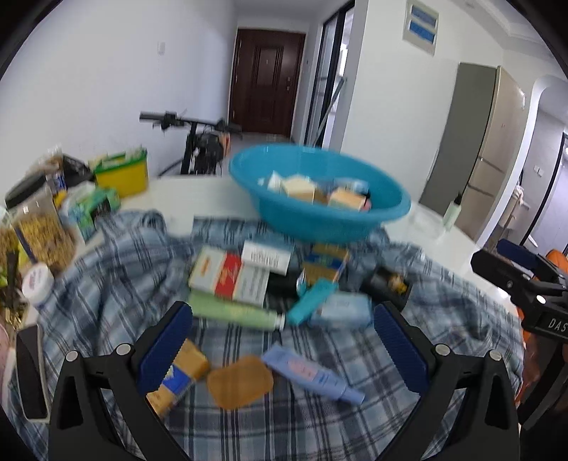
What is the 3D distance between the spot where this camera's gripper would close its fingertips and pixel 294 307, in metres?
0.105

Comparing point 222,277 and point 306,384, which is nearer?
point 306,384

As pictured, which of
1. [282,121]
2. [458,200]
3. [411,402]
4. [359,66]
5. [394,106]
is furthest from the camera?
[282,121]

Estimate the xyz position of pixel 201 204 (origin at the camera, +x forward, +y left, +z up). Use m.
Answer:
(0.425, 0.169, 0.073)

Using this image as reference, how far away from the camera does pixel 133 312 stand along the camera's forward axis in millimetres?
183

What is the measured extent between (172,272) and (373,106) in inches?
65.93

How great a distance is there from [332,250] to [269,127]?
410.4 centimetres

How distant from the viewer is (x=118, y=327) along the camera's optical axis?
0.549ft

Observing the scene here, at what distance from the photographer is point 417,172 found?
164.3cm

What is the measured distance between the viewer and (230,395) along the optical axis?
0.156 m

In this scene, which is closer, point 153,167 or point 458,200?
point 458,200

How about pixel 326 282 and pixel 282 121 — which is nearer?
pixel 326 282

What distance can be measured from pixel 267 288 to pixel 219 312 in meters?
0.065

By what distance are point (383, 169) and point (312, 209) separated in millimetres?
1689

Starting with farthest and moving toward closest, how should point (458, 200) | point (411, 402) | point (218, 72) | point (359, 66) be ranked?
point (218, 72) > point (359, 66) > point (458, 200) > point (411, 402)

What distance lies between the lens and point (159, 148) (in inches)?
45.68

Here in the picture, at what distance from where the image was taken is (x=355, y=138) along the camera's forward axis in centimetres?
146.7

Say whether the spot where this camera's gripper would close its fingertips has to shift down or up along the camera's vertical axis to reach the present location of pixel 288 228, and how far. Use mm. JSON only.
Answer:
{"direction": "up", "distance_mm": 51}

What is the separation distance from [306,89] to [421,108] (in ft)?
7.237

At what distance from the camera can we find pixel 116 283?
0.661 ft

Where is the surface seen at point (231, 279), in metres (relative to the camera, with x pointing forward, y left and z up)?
(0.244, 0.060, -0.047)

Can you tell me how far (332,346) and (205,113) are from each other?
257.2cm

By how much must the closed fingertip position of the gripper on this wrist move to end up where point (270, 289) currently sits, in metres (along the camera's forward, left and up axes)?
(0.128, 0.015, -0.026)

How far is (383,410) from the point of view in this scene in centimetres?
16.1

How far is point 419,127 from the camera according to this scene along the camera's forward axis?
53.88 inches

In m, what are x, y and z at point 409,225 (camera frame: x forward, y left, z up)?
(0.477, -0.313, 0.036)

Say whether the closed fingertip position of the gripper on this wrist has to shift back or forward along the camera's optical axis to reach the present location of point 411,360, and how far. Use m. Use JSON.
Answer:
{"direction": "back", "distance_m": 0.064}
